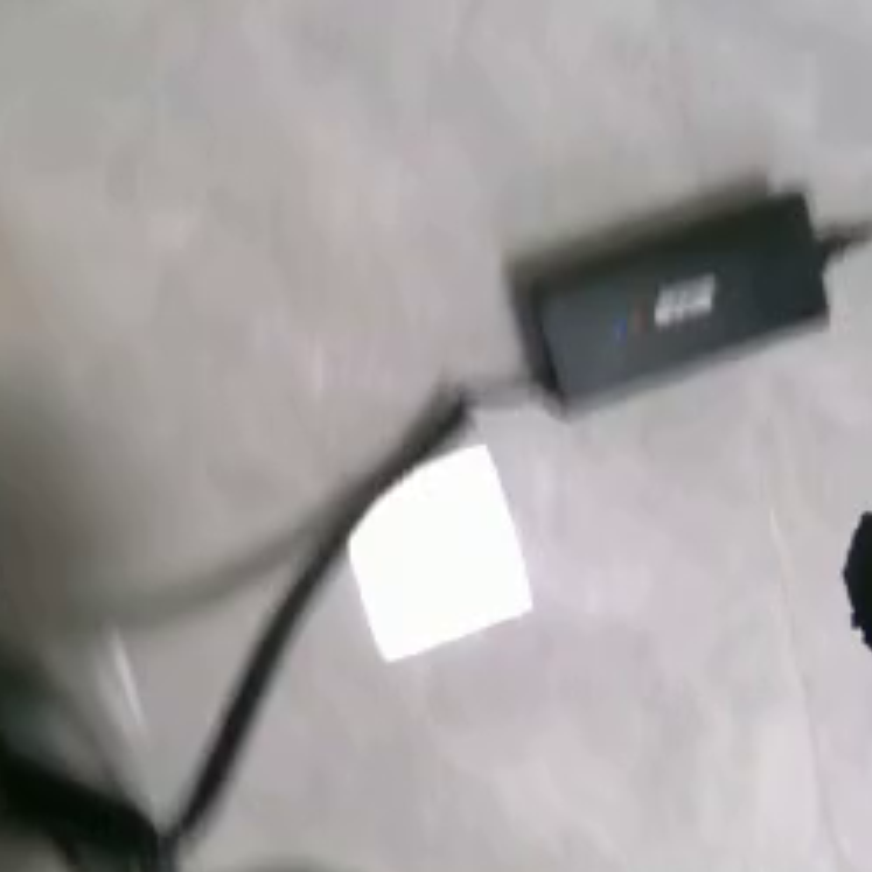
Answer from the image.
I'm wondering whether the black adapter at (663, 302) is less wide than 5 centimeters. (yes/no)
no
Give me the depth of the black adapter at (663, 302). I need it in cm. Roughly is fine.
76 centimeters
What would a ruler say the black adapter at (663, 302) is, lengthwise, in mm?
208 millimeters
